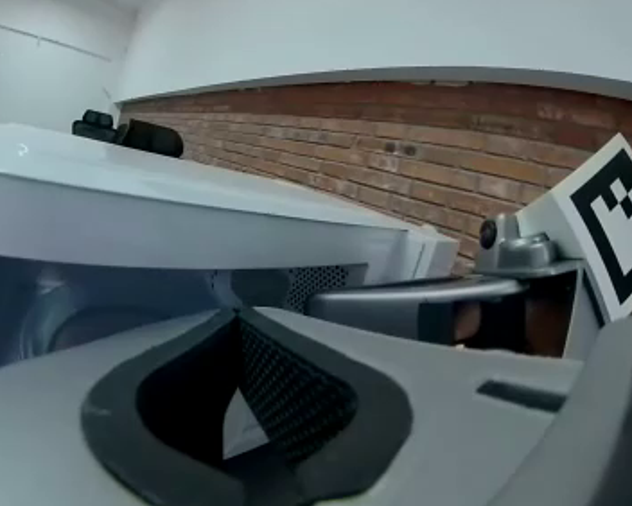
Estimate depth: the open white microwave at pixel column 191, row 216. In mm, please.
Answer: The camera is 107 mm from the open white microwave at pixel column 191, row 216.
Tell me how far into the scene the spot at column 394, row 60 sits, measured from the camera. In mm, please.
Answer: It's about 720 mm away.
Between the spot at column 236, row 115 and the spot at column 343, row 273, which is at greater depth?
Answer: Probably the spot at column 236, row 115.
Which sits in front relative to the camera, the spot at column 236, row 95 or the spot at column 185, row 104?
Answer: The spot at column 236, row 95.
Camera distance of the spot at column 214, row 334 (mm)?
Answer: The depth is 94 mm.
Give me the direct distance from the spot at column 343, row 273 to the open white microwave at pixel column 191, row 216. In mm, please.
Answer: About 170 mm.
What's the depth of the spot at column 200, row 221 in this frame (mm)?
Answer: I'd say 111 mm.
